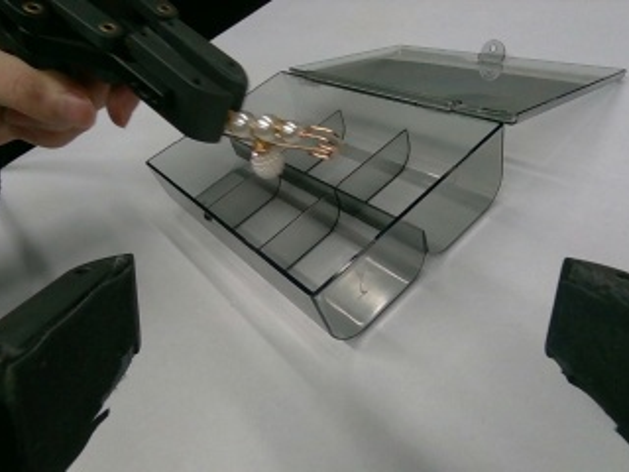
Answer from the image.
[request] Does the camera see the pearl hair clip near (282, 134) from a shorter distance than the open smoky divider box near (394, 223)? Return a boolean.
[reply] true
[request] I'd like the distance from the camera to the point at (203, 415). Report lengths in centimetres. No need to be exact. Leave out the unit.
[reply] 19
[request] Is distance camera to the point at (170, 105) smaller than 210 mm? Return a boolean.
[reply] true
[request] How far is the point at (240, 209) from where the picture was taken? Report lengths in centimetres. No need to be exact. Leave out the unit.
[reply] 28
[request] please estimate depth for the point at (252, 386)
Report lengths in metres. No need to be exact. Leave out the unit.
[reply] 0.19
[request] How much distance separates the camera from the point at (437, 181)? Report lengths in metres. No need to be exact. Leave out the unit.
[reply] 0.19
